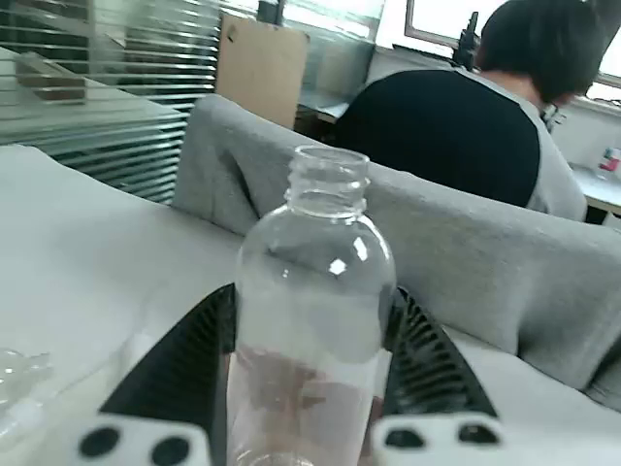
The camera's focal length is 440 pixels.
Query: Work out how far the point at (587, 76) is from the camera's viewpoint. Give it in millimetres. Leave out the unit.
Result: 694
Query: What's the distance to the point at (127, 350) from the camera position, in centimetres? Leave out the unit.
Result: 37.1
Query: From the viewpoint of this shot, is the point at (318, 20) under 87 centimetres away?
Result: No
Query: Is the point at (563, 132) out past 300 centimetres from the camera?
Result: No
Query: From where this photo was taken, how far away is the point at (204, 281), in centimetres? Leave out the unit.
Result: 48.9
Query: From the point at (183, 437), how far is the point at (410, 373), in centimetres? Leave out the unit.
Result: 4.9
